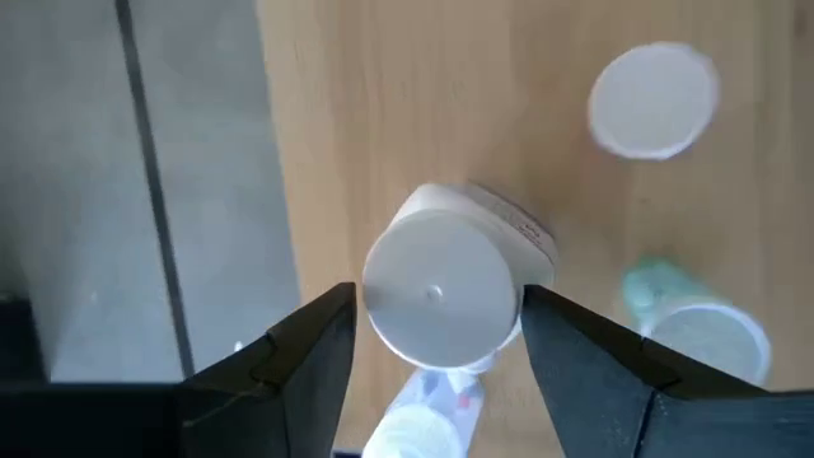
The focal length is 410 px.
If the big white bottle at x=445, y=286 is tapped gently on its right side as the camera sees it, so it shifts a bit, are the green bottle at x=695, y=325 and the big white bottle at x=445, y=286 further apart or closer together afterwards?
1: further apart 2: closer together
1

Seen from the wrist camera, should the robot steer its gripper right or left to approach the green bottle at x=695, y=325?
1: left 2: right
2

